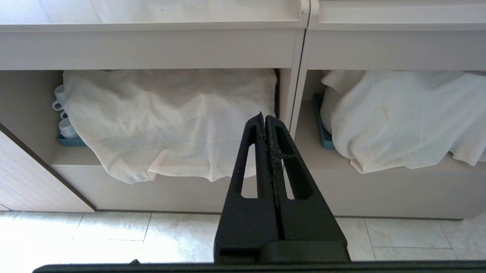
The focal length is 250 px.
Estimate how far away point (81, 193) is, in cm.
100.5
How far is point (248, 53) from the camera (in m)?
0.497
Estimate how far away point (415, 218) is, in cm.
109.2
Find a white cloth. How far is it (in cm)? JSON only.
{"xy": [159, 118], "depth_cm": 77.6}
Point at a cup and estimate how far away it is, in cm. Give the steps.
Pixel: (68, 132)
Opposite edges: (61, 120), (71, 138)
Apparent span = √((71 - 61)² + (138 - 120)²) = 21 px
True span ≈ 7.0 cm
Depth = focal length · true span / apparent span = 250 · 7.0 / 21 = 83.3 cm
